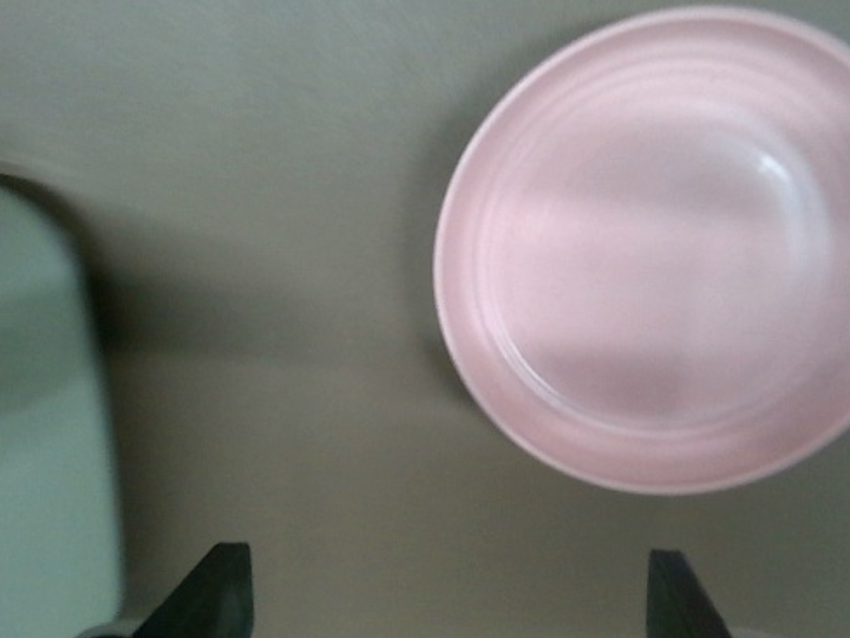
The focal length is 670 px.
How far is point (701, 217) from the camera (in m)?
0.282
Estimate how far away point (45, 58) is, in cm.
26.8
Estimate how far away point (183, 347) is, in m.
0.310
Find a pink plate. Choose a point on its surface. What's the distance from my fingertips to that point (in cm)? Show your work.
Where the fingertips would meet: at (450, 585), depth: about 16.4 cm
Pink plate: at (693, 227), depth: about 28.3 cm
Forward = object depth - fingertip depth = 28.3 - 16.4 = 11.9 cm
Right of the fingertips: about 9.5 cm
Down from the fingertips: about -10.6 cm
Distance = sqrt(forward^2 + right^2 + down^2) = sqrt(11.9^2 + 9.5^2 + (-10.6)^2) = 18.6 cm
